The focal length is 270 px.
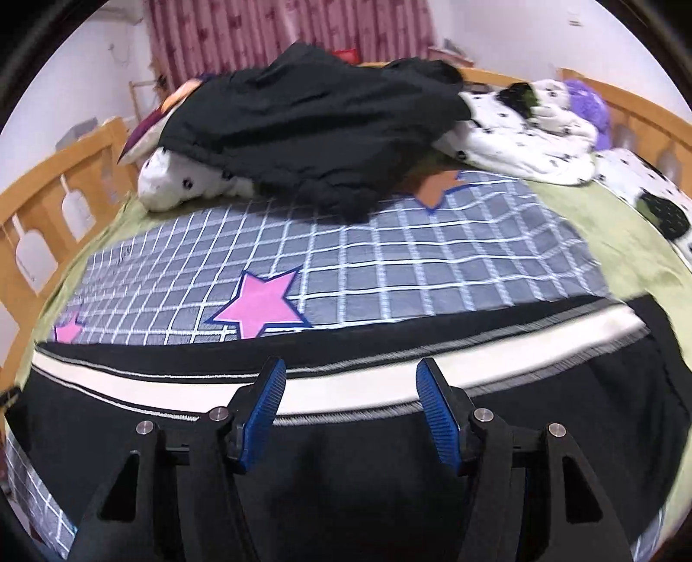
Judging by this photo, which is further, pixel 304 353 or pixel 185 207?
pixel 185 207

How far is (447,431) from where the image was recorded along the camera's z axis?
0.07 metres

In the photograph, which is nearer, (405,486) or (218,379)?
(405,486)

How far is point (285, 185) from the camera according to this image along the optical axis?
0.34m

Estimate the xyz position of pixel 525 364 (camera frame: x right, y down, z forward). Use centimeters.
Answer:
(12.9, 5.2, 16.3)

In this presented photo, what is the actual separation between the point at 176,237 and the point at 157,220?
0.23 m

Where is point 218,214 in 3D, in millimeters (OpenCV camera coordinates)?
(-246, -149, 437)

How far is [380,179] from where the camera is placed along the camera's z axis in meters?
0.34

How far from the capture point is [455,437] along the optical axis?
0.07m

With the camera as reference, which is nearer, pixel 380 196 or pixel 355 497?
pixel 355 497

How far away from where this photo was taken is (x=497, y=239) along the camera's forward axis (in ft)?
1.03

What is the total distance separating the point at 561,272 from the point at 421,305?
0.635ft

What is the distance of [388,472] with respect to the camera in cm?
13.8

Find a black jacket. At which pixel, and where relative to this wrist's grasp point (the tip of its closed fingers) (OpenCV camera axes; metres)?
(312,126), offset (-0.058, -0.282, 0.203)

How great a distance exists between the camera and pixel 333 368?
0.20 metres

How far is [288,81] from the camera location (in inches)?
13.19

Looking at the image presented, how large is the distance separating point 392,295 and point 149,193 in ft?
1.99

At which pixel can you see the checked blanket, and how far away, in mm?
(432, 268), 287 mm

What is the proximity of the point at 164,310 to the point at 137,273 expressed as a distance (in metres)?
0.17
